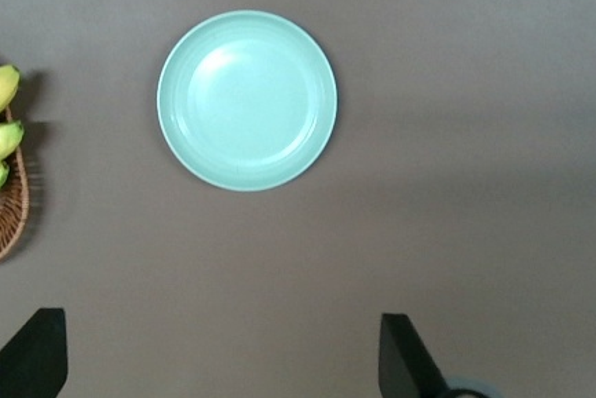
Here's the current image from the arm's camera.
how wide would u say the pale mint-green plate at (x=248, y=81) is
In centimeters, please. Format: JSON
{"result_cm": 19.9}
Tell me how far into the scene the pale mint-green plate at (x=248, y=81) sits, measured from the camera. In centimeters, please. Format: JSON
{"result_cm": 60.6}
